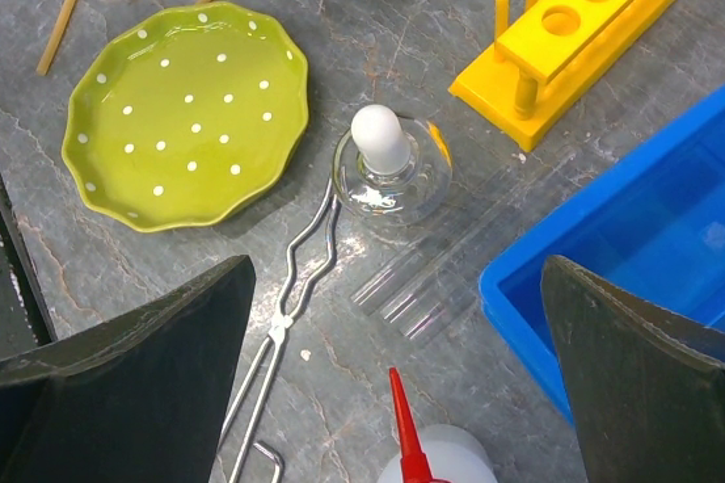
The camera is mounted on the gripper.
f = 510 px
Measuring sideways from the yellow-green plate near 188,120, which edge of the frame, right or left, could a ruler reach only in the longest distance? right
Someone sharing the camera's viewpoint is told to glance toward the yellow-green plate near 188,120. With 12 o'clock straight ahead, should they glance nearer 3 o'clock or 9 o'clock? 9 o'clock
